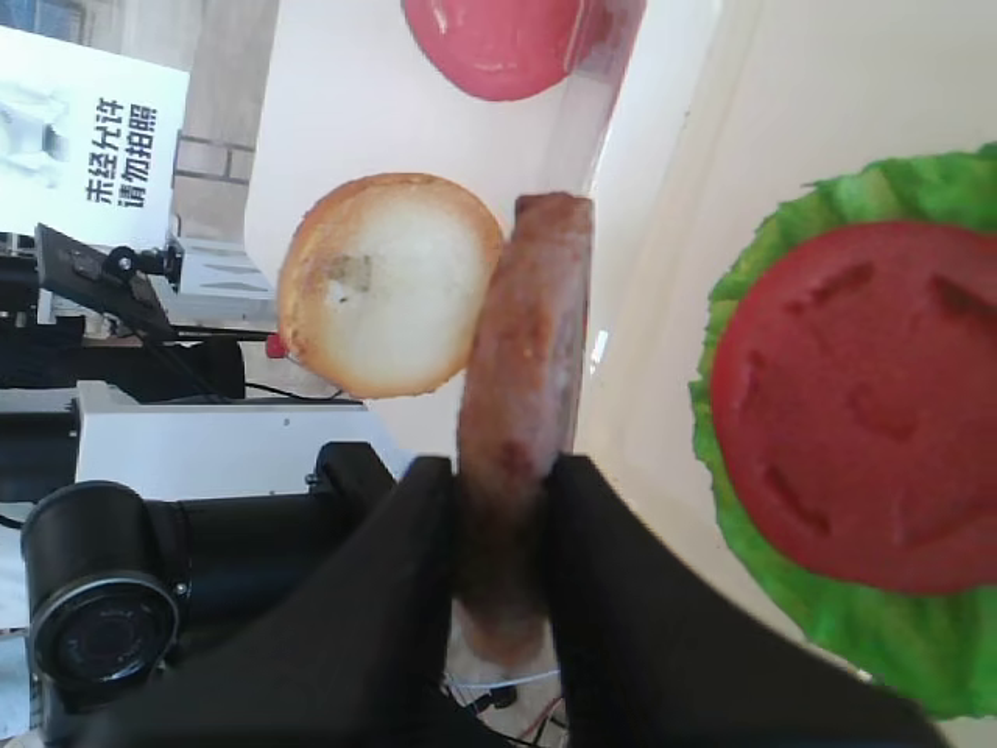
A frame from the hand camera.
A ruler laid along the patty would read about 0.075 m.
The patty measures 0.017 m across.
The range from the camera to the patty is 0.110 m.
